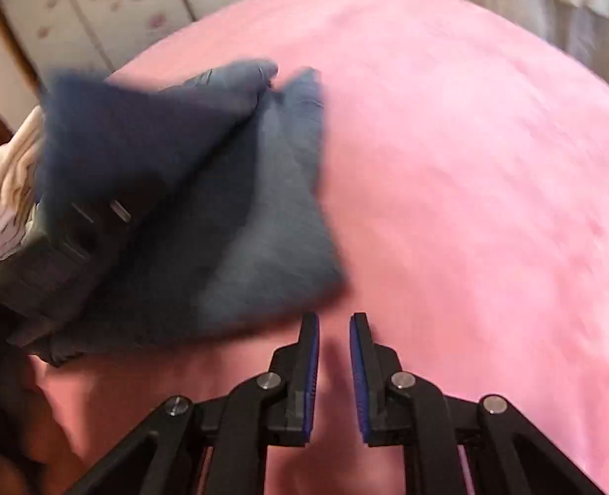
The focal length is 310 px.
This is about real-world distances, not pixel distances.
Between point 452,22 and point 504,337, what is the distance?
1.265 ft

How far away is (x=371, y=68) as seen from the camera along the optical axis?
0.25 m

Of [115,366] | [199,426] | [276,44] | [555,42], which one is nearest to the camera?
[199,426]

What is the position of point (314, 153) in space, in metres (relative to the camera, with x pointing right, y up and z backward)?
(0.006, 0.061, -0.191)

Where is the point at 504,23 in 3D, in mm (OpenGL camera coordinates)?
(266, 309, -259)

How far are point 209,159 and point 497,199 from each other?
0.572 feet

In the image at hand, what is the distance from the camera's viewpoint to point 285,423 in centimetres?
6.6

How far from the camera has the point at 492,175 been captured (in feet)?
0.49

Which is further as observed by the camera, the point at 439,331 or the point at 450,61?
the point at 450,61

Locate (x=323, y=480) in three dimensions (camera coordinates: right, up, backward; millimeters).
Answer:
(5, -98, -99)

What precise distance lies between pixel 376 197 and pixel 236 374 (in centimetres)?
12.1

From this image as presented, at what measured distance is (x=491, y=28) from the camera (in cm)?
25.4

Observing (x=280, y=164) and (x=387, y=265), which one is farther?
(x=280, y=164)

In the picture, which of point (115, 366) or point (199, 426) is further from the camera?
point (115, 366)

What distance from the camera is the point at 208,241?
0.15m

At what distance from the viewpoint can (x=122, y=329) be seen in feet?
0.47

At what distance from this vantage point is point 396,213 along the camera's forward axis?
158 millimetres

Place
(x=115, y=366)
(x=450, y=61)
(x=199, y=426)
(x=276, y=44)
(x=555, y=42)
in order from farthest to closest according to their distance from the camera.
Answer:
(x=555, y=42) → (x=276, y=44) → (x=450, y=61) → (x=115, y=366) → (x=199, y=426)

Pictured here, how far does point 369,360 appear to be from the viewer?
3.35 inches

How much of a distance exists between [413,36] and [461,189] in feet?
0.82

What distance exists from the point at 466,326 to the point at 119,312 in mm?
177

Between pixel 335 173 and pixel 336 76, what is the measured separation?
13.9 centimetres

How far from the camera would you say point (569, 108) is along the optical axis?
0.16 metres
